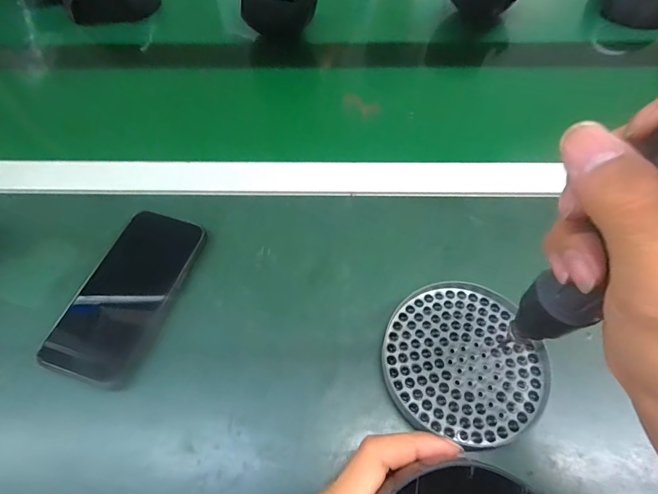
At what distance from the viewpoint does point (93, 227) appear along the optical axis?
349mm

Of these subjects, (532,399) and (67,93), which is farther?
(67,93)

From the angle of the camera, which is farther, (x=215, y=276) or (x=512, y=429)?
(x=215, y=276)

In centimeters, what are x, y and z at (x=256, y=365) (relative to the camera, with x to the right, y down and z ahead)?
(-5.5, 9.0, 29.2)

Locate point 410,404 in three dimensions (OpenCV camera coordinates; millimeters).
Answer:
(56, 108, 264)

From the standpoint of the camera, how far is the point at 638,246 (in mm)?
117

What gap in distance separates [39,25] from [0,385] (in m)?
0.769

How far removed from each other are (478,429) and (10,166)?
20.08 inches

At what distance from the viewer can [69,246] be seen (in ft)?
1.120

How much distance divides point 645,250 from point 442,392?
18.3 cm

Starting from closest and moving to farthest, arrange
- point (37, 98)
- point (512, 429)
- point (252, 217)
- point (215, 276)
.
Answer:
point (512, 429) → point (215, 276) → point (252, 217) → point (37, 98)

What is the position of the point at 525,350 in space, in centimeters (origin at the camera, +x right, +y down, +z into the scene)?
(14.4, 7.6, 28.2)

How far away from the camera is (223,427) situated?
10.62 inches

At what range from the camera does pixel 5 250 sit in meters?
0.338

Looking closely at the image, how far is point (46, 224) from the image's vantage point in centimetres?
35.8

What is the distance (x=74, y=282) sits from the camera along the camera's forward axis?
0.319 meters

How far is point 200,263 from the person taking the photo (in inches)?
12.96

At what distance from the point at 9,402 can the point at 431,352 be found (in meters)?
0.315

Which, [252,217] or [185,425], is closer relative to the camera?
[185,425]

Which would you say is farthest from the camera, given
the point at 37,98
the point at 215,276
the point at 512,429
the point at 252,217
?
the point at 37,98

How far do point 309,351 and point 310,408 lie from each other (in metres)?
0.041

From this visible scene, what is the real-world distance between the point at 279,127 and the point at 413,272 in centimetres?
38.1

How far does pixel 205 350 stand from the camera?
0.974 feet
